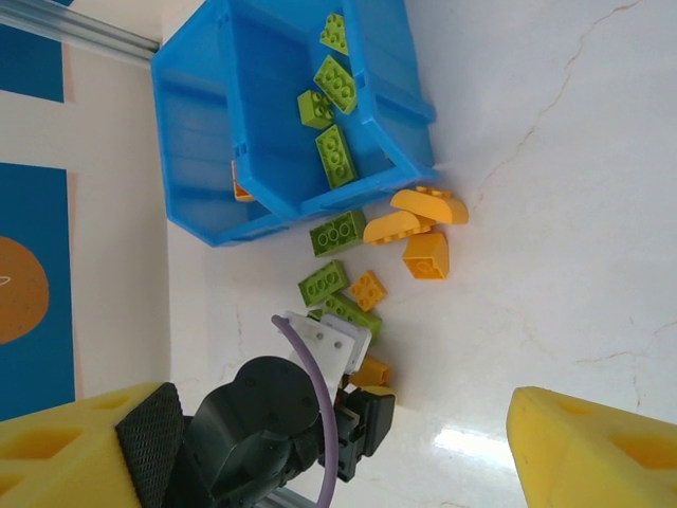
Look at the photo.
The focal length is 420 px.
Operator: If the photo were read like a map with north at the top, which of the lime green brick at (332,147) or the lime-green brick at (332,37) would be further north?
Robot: The lime-green brick
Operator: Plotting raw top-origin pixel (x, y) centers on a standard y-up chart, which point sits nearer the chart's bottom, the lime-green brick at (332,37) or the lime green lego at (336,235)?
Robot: The lime-green brick
